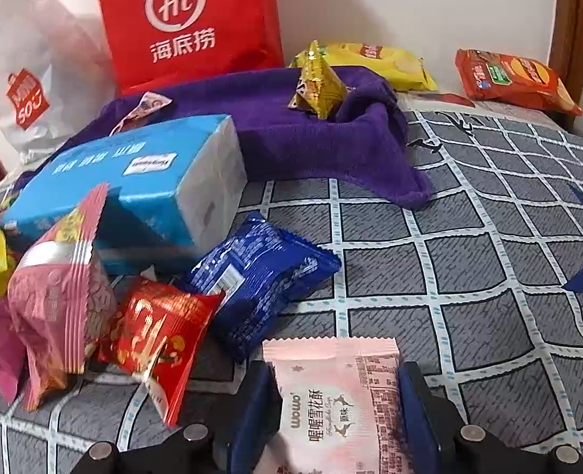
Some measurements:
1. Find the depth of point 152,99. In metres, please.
0.365 metres
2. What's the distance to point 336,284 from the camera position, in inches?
5.9 inches
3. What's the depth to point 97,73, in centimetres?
39.6 centimetres
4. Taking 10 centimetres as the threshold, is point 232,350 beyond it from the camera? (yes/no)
Yes
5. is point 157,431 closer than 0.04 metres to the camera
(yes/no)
No
